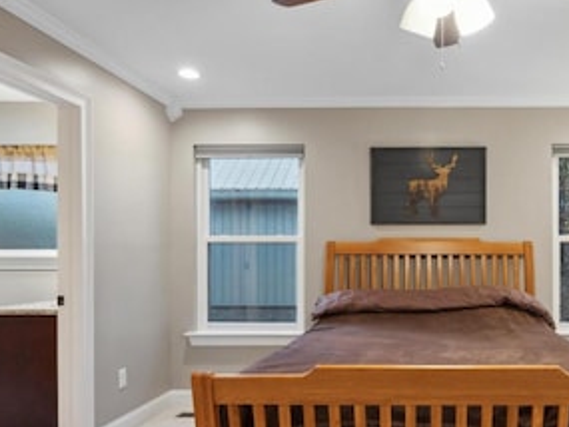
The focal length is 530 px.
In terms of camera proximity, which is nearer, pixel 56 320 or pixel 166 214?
pixel 56 320

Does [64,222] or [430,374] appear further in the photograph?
[64,222]

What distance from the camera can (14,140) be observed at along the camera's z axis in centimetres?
494

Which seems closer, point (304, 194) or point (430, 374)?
point (430, 374)

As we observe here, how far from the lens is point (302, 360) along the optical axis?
2.18 meters

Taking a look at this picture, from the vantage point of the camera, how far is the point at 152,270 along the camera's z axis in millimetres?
4136

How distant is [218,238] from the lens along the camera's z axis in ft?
14.6

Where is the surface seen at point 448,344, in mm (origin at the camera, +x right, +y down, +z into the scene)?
(796, 635, 2425)

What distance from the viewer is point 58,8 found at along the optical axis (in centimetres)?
305

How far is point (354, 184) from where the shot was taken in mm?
4079

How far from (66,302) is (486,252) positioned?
2.69 m

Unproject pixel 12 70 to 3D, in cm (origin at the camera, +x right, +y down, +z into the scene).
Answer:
(-119, -64, 292)

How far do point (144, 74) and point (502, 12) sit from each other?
2378 mm

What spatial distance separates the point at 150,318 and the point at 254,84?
1808mm

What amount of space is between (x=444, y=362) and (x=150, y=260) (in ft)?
8.58

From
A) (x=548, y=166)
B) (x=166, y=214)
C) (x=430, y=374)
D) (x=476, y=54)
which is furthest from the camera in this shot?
(x=166, y=214)

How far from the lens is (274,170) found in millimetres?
4400

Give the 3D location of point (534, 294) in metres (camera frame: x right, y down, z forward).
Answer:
(1.84, 0.59, 3.57)

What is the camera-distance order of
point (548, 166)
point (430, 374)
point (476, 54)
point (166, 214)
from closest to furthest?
point (430, 374) → point (476, 54) → point (548, 166) → point (166, 214)

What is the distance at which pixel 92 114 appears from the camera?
3.55 metres

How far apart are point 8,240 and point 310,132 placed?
2600mm

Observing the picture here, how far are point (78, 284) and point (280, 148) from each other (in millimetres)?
1709

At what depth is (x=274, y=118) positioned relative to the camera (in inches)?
169
